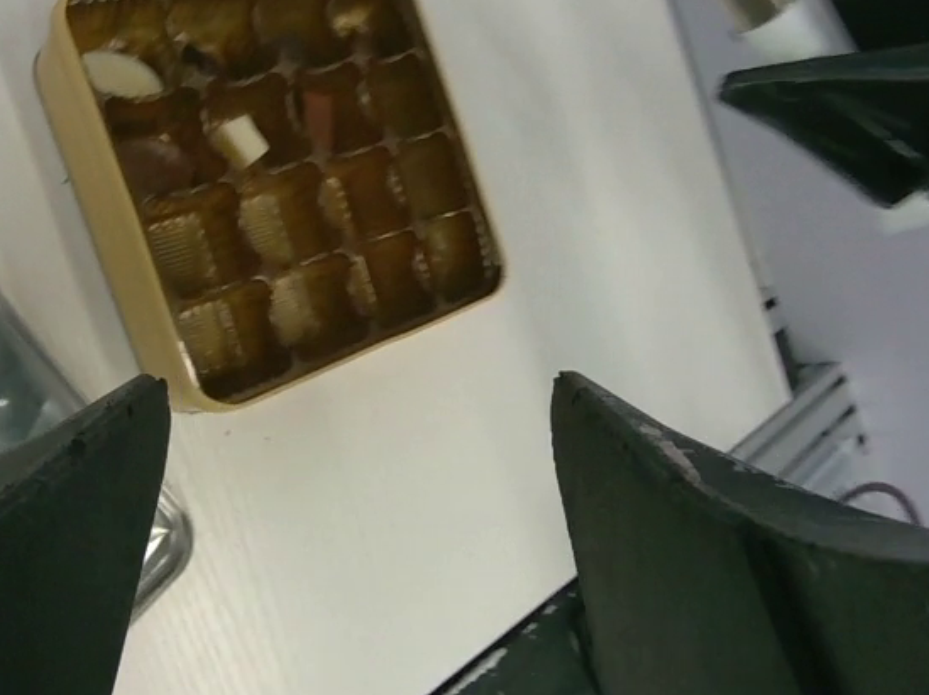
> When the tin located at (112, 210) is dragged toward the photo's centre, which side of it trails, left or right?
Left
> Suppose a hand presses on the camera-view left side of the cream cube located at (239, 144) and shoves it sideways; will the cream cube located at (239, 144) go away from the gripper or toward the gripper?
Toward the gripper
